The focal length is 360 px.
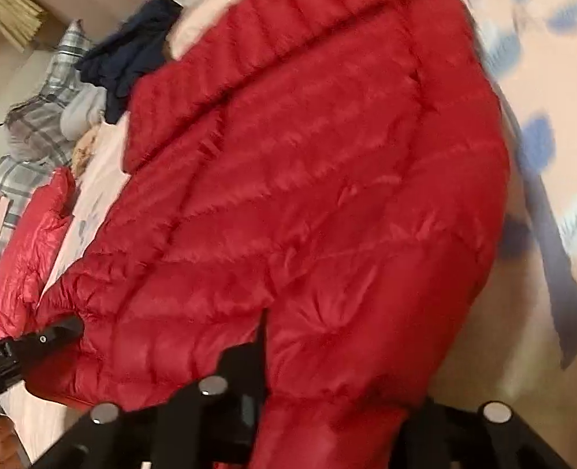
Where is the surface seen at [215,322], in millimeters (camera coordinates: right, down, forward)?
(-32, 38, 151)

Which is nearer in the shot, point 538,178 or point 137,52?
point 538,178

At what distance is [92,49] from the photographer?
0.71 meters

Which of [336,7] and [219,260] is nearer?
[219,260]

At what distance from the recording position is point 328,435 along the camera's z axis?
0.06 meters

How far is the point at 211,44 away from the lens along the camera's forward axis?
318 millimetres

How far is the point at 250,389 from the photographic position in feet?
0.26

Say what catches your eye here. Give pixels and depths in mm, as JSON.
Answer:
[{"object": "dark navy garment", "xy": [137, 46], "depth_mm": 658}]

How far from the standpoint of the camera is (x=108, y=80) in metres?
0.71

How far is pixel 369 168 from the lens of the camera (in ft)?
0.47

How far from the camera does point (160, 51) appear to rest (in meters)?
0.66

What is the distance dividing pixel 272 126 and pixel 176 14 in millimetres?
692

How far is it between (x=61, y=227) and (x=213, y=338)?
0.70 m

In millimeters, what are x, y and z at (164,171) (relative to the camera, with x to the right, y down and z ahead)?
(-113, -57, 307)

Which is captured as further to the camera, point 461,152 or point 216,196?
point 216,196

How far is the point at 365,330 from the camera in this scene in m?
0.07

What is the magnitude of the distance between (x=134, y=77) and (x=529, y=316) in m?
0.79

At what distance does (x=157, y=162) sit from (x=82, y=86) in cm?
114.6
